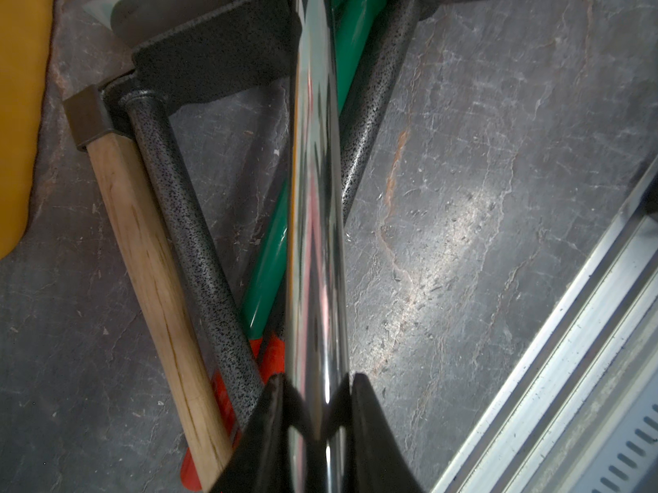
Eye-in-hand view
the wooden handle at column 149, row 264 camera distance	17 centimeters
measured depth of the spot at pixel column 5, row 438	21 centimeters
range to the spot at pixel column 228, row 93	19 centimeters
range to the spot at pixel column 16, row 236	19 centimeters
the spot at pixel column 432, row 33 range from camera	20 centimeters
